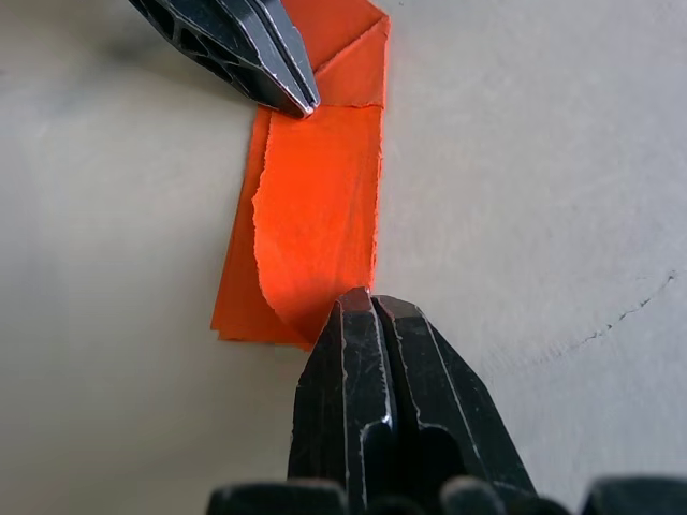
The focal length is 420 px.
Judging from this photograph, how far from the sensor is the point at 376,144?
0.420 feet

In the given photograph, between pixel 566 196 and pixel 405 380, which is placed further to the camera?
pixel 566 196

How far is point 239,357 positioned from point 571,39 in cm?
14.7

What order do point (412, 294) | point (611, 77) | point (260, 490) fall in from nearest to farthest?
1. point (260, 490)
2. point (412, 294)
3. point (611, 77)

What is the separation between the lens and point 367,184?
0.123 meters

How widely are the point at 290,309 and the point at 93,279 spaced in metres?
0.058

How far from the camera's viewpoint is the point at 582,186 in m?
0.122

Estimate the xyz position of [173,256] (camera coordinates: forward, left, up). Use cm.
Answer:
(11.9, 4.8, -0.1)

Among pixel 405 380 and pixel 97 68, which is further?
pixel 97 68

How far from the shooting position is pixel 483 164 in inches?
4.91

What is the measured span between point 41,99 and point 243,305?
10.4 centimetres

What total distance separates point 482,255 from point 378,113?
5.5cm

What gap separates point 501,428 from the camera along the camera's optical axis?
6.1 centimetres

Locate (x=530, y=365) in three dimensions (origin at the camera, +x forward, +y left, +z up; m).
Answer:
(0.105, -0.047, -0.028)

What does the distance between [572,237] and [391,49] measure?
0.083 m

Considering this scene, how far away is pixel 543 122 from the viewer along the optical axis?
0.129m

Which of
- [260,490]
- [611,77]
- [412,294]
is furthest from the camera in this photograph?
[611,77]

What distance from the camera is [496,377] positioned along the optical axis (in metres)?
0.104

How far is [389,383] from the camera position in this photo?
0.064 metres

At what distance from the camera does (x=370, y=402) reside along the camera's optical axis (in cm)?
6.0

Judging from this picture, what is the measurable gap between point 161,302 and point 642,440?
12.5cm

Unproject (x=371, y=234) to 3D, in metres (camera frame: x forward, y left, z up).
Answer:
(0.117, -0.008, 0.006)

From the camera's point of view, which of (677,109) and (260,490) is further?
(677,109)
